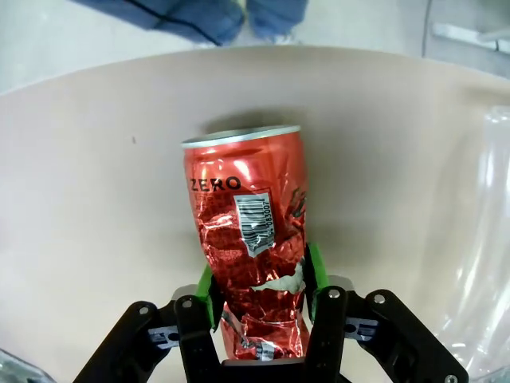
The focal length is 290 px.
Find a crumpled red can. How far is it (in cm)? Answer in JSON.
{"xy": [251, 231], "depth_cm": 11.1}
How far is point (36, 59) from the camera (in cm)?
14.0
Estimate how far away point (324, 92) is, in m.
0.136
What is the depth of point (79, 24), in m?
0.133
